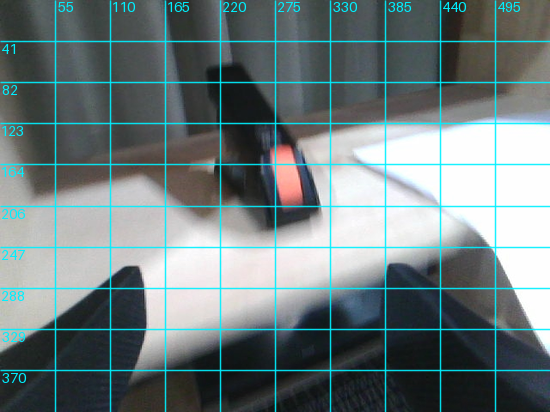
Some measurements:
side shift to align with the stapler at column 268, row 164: 0.2 inches right
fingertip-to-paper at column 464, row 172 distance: 11.0 inches
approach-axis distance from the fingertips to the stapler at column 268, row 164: 6.0 inches
